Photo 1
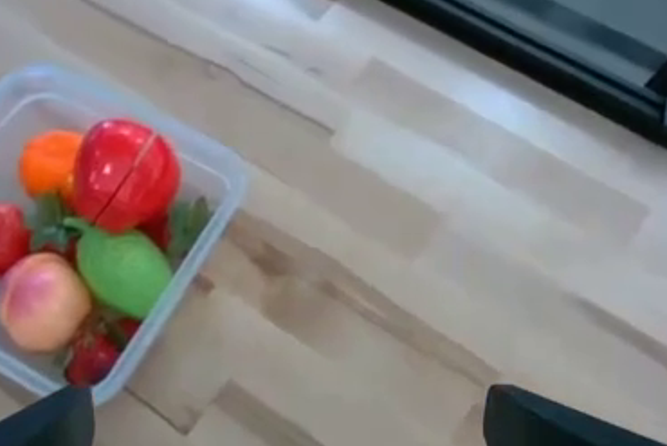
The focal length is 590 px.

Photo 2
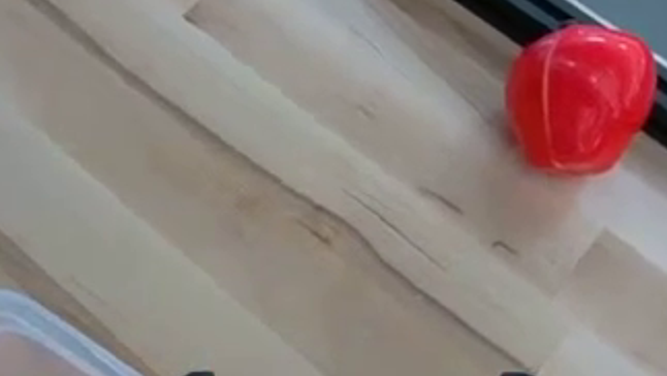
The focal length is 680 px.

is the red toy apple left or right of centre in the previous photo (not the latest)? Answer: left
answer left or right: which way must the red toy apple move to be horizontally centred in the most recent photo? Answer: left
